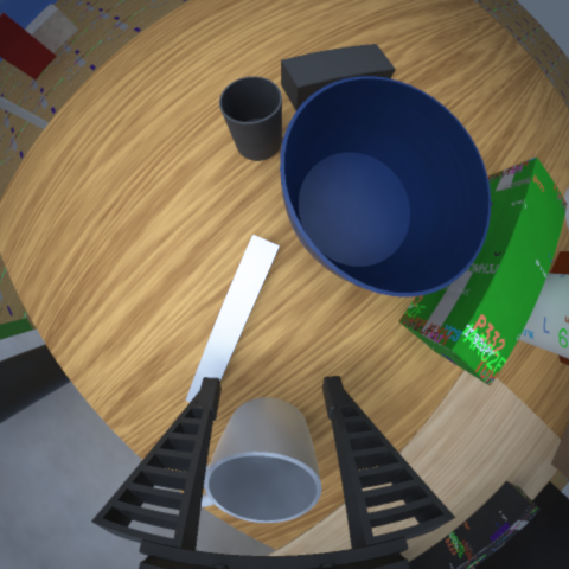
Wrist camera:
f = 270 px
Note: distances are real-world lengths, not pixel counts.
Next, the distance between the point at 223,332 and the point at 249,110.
15 centimetres
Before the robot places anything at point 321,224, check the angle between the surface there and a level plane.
0 deg
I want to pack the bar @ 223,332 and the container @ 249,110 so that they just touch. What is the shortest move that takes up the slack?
6 centimetres
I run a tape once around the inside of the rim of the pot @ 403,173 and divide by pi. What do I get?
10 centimetres
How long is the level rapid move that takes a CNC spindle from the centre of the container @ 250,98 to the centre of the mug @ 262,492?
22 centimetres
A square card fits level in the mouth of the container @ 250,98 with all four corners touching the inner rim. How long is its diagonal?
3 centimetres
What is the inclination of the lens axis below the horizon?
85 deg
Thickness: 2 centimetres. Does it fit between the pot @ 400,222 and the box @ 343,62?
Yes
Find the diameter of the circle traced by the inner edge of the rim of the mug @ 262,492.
6 centimetres
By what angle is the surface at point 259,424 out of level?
87 deg
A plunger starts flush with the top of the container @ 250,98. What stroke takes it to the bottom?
5 centimetres
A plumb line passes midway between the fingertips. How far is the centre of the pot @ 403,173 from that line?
12 centimetres
